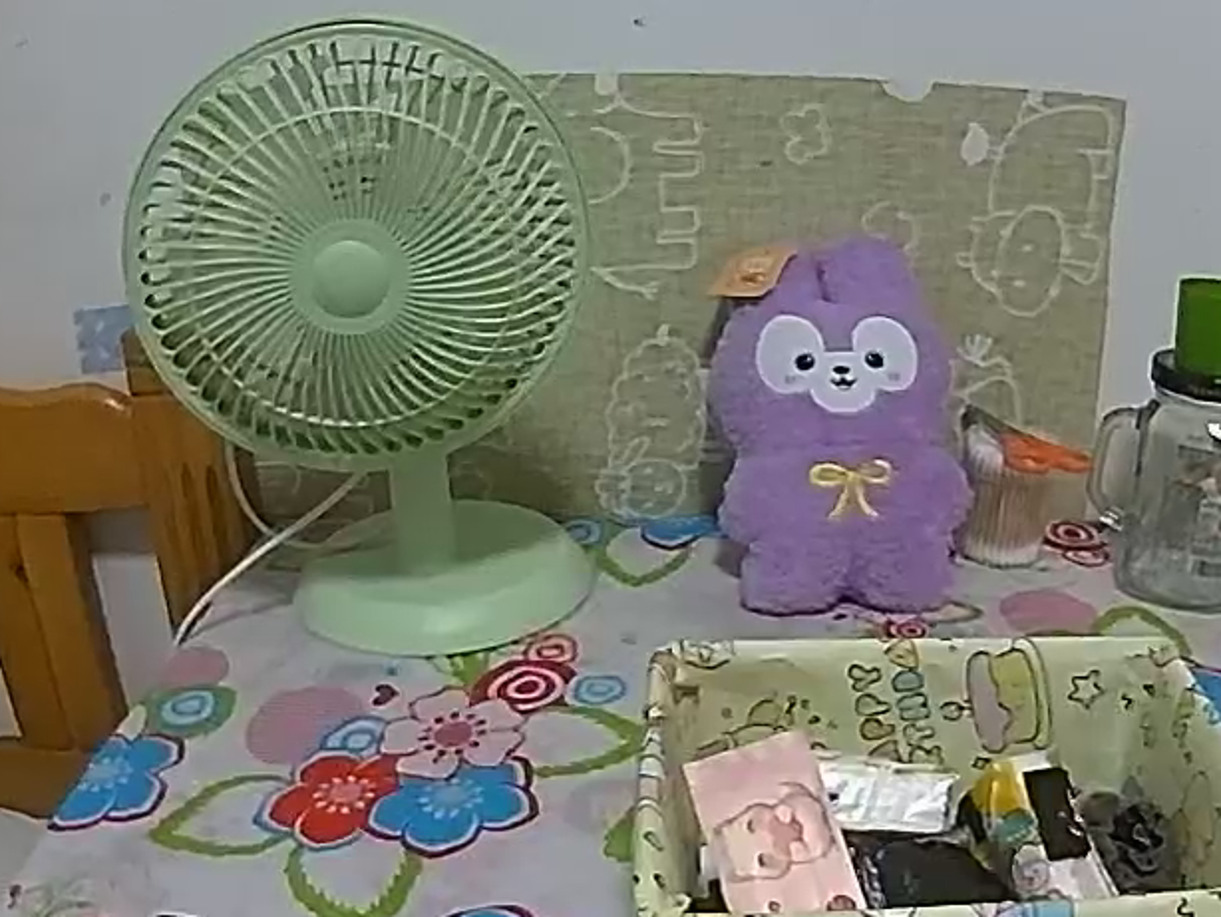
### is the purple plush bunny left or right of the green desk fan in this picture?
Right.

### If the robot picked up the purple plush bunny, which way would it have to carry it in the image to reach the green desk fan, down or up?
Up.

### how far and which way, in camera directions (left/right, up/down, forward/back), is the green lid at <1214, 315> from the green desk fan at <352, 215>? [centimeters] No need to be exact.
Right by 43 centimetres, down by 1 centimetre, forward by 13 centimetres.

### Assess: is the purple plush bunny narrow enough for a finger spread of 8 centimetres?
No.

